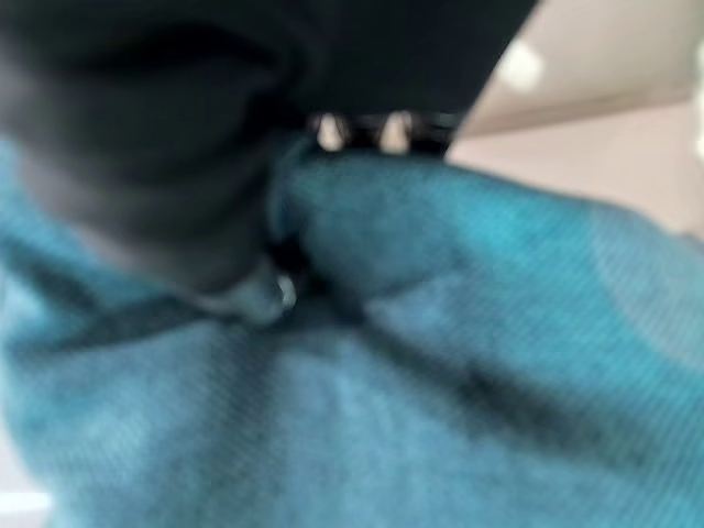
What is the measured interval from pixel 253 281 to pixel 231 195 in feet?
0.10

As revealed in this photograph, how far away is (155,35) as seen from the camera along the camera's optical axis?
41 millimetres

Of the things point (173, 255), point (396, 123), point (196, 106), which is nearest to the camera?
point (196, 106)

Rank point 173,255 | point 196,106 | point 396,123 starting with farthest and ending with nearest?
1. point 396,123
2. point 173,255
3. point 196,106

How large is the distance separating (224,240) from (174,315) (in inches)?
1.65

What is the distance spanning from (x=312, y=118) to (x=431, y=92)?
24mm

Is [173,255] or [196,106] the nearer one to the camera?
[196,106]

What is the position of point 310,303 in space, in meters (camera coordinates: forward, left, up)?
(0.112, 0.008, -0.007)

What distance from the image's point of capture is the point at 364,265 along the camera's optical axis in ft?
0.34

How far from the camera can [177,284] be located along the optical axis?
79 millimetres

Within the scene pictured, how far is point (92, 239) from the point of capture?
66 mm

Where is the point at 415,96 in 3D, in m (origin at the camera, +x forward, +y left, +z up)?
(0.068, -0.016, 0.036)

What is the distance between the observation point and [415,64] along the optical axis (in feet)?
0.20

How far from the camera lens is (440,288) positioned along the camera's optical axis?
10.1 centimetres

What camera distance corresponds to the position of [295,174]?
10.0cm

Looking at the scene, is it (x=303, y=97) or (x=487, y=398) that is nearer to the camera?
(x=303, y=97)

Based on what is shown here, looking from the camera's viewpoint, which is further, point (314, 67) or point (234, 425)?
point (234, 425)

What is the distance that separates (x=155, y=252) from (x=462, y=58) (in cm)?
6.8

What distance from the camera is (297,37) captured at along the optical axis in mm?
50

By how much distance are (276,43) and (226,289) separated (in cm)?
5.5

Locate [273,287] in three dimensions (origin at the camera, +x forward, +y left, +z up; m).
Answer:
(0.098, 0.018, -0.002)

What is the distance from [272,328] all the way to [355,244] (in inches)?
1.44

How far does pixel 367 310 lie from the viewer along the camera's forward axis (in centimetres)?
10.4
